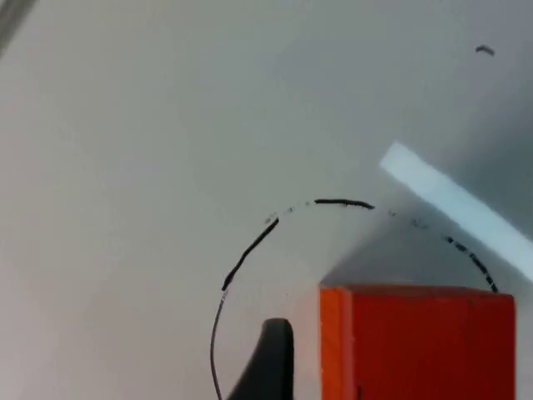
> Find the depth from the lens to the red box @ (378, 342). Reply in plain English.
Its depth is about 15.9 centimetres.
